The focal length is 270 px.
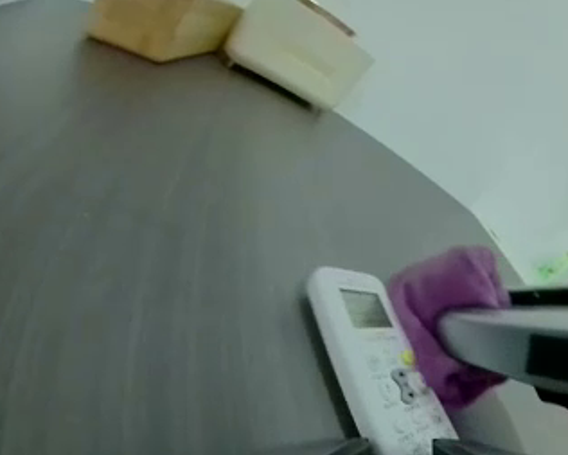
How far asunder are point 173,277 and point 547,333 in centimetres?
16.1

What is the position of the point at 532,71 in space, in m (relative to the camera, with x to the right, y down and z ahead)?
(0.575, -0.473, 0.508)

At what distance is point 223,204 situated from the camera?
183mm

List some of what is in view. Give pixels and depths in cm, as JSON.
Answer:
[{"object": "white plastic remote", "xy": [376, 378], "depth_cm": 9.9}]

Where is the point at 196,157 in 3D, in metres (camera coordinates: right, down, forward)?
(-0.062, -0.050, 0.210)

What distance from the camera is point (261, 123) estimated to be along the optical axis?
325 millimetres

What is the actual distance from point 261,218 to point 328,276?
7.2 centimetres

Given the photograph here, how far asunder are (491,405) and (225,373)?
0.650 feet

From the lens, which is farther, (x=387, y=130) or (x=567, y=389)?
(x=387, y=130)

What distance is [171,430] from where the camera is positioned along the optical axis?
77mm

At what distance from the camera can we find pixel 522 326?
0.243ft

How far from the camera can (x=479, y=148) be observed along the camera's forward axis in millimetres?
667

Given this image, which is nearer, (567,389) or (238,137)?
(567,389)

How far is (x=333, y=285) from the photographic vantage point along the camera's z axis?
13.2 centimetres

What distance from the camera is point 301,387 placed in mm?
106

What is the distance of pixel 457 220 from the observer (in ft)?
1.790

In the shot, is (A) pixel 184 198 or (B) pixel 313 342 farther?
(A) pixel 184 198

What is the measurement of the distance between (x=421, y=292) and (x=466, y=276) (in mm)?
27
